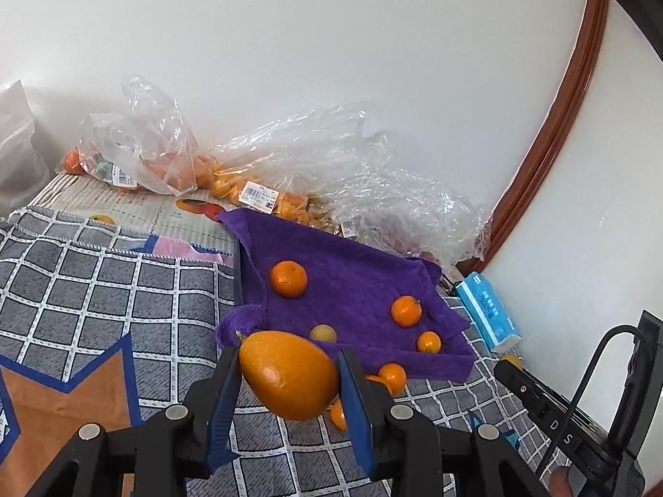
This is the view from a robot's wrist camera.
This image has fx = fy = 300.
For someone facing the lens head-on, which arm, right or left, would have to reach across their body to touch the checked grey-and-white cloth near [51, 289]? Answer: left
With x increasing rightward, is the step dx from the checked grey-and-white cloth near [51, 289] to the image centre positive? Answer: yes
